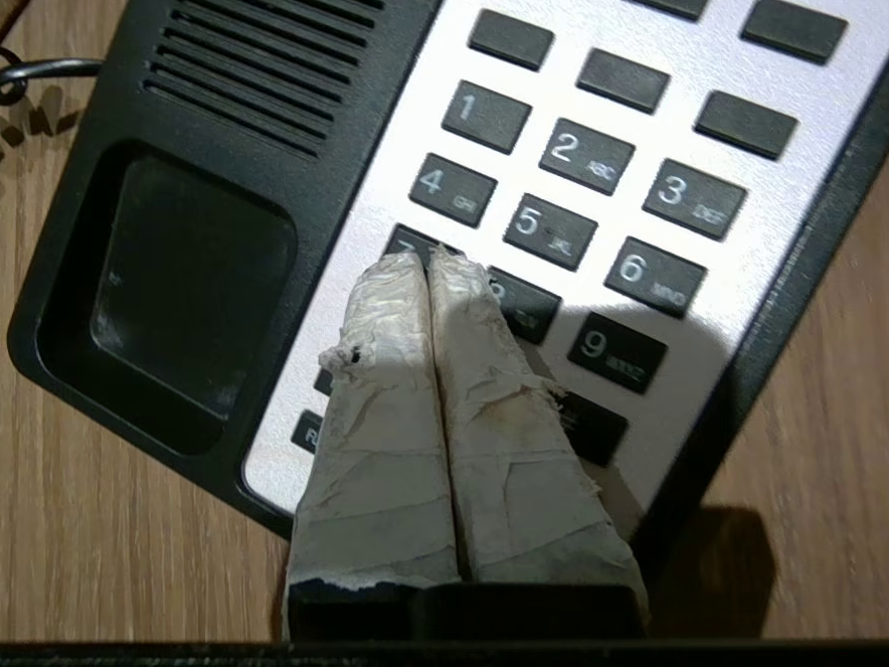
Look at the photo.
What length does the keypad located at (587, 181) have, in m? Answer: 0.015 metres
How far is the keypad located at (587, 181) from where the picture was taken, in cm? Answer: 11.9 centimetres
